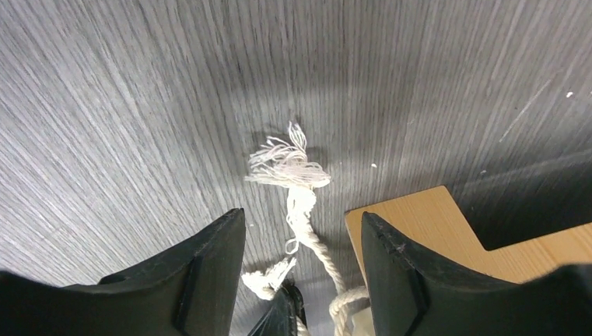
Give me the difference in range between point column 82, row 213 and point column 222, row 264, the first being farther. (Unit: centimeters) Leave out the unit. 4.9
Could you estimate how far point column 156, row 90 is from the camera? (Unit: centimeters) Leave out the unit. 12.4
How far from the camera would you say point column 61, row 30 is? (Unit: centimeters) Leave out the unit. 10.5
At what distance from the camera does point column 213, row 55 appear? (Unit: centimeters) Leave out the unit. 11.8
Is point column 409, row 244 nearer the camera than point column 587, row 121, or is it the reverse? point column 409, row 244
